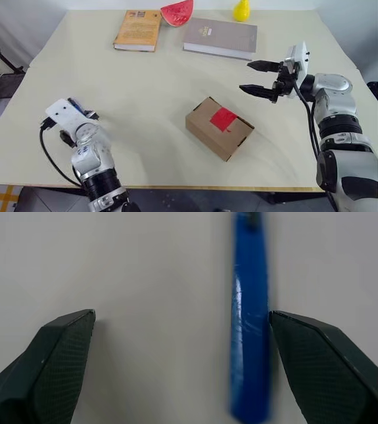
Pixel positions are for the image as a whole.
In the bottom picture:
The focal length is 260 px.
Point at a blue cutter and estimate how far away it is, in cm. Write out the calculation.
Position in the image: (249, 316)
Opposite edges: (231, 305), (268, 305)
Apparent size = 268 − 231 = 37 px
True size ≈ 1.4 cm
Distance = focal length × true size / apparent size = 260 × 1.4 / 37 = 9.8 cm
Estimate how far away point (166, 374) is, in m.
0.10
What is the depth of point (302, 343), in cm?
7.9
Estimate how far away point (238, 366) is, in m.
0.09
